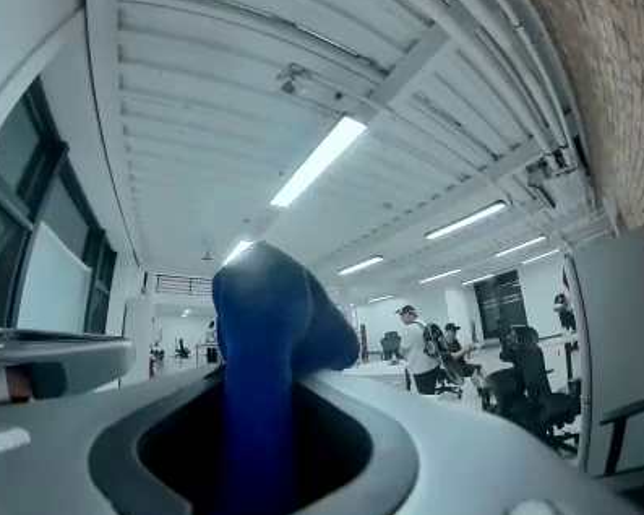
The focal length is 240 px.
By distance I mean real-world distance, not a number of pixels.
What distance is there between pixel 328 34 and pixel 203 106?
97.1 centimetres

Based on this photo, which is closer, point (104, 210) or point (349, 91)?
point (349, 91)

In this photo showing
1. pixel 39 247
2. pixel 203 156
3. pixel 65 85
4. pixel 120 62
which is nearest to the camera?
pixel 65 85

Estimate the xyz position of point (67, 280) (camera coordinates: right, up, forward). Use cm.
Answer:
(-240.5, -26.6, 154.8)

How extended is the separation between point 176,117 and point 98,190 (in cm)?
111.5

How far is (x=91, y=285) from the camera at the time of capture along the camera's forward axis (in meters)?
2.022

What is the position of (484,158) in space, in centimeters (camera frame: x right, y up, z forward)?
(186.4, 106.0, 249.1)

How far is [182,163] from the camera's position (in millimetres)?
1906

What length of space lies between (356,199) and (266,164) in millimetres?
1293

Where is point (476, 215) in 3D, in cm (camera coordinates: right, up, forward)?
(198.4, 50.7, 297.4)

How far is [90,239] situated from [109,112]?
6.143ft

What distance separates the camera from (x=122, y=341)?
12.0 cm

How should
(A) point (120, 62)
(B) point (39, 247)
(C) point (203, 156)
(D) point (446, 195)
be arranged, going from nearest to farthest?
(A) point (120, 62) < (B) point (39, 247) < (C) point (203, 156) < (D) point (446, 195)

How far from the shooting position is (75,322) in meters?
1.733

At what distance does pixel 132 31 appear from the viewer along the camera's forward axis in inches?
29.93

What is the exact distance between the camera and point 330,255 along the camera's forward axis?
5061 mm

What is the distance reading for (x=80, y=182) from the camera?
1.440 meters

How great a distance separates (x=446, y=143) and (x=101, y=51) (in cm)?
282.1

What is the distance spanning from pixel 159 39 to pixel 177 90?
1.235ft

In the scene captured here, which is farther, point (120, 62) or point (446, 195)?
point (446, 195)

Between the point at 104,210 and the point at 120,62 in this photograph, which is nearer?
the point at 120,62

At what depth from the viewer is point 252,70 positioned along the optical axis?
4.099 ft

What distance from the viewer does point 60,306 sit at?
1441 mm
